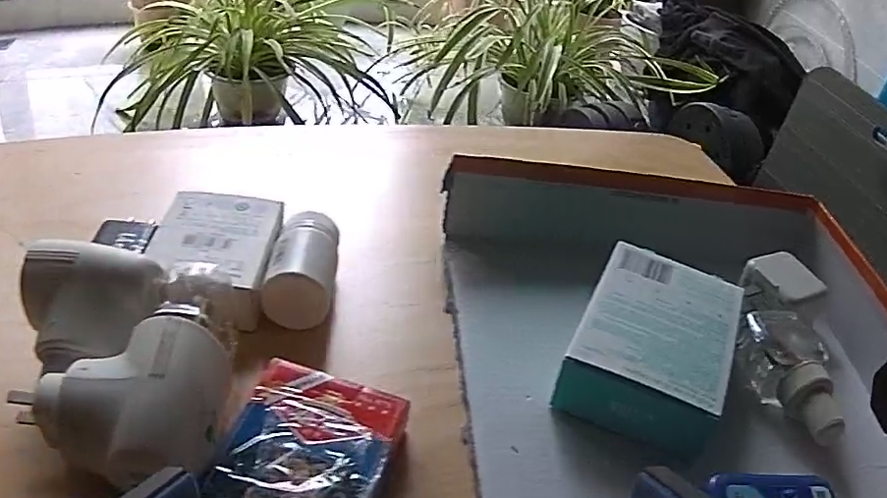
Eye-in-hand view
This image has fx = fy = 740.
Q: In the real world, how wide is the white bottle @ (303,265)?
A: 3 centimeters
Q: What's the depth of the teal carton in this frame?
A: 29 centimeters
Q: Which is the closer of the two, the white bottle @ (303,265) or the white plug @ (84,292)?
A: The white plug
